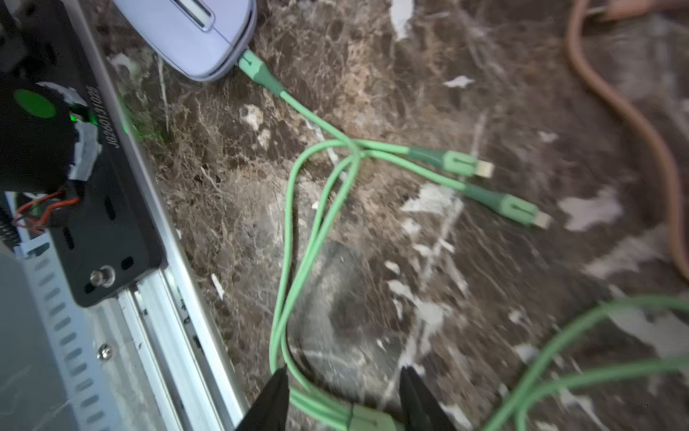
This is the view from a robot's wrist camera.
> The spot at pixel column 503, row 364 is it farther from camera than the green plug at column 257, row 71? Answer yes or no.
no
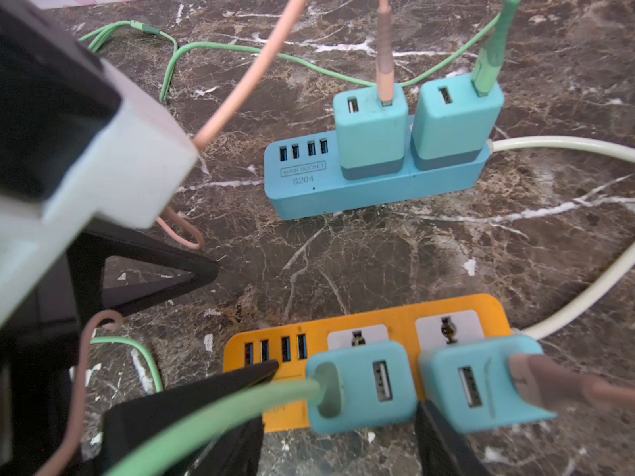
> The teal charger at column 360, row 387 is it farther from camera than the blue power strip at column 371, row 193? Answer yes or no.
no
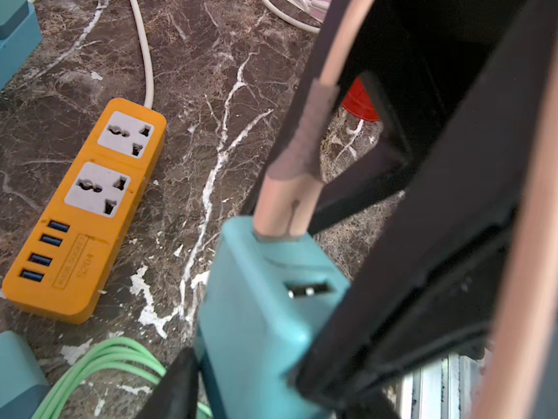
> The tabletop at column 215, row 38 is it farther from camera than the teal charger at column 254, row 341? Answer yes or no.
yes
